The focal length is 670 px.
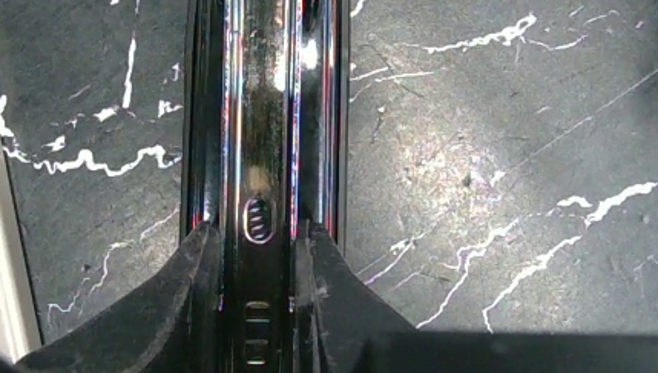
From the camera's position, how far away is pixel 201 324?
87 mm

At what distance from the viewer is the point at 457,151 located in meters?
0.166

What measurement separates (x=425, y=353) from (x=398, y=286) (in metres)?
0.136

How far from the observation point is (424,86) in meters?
0.164

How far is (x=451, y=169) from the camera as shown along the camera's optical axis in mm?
166

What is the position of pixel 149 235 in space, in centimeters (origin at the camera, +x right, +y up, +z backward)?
(-4.6, -1.2, -16.7)

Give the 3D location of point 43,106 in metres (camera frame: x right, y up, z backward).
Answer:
(-0.072, 0.020, -0.163)

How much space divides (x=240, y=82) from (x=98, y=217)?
61mm

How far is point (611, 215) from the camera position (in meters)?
0.168

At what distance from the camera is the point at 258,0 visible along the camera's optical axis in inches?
5.11

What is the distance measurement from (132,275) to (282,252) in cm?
5.4

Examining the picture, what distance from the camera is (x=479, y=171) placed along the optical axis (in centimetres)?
16.6

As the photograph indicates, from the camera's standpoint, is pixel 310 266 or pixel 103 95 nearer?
pixel 310 266

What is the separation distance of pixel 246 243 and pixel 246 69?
34 mm

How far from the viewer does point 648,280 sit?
6.67 inches

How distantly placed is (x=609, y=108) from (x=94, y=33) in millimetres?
129

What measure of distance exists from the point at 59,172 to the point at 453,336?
0.493ft

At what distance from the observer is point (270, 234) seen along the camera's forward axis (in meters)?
0.133

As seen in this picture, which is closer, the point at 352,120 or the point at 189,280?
the point at 189,280

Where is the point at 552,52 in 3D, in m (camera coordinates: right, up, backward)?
(0.054, 0.033, -0.163)

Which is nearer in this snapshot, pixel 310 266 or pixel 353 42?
pixel 310 266
